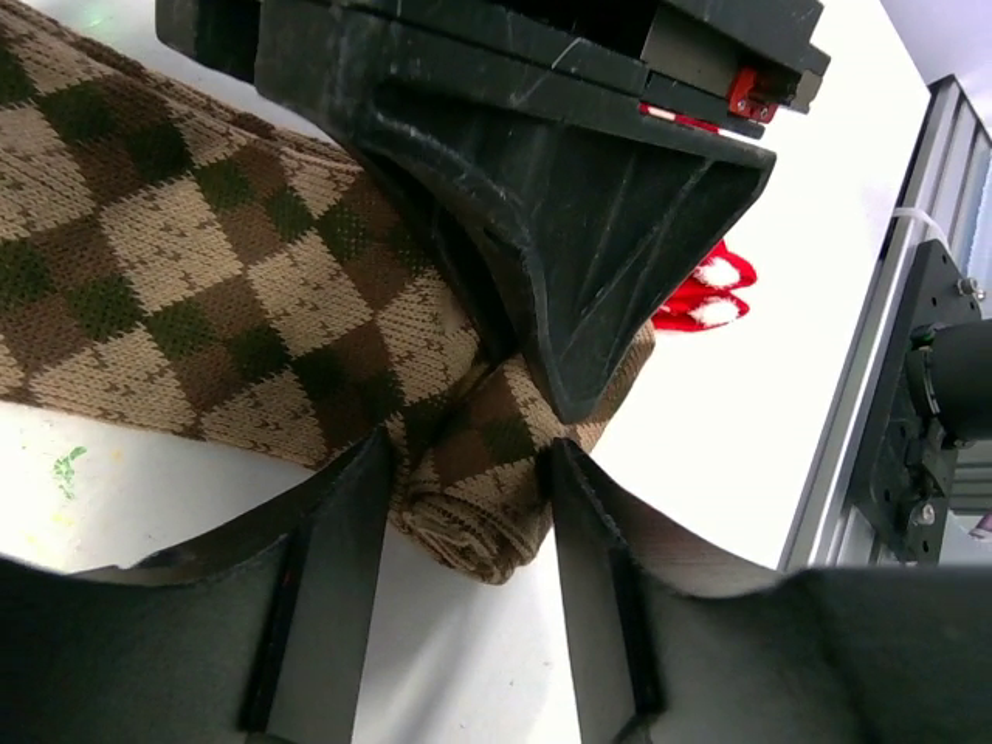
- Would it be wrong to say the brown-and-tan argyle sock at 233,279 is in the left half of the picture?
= no
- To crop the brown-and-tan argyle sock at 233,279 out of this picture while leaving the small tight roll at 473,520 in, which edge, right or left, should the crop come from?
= left
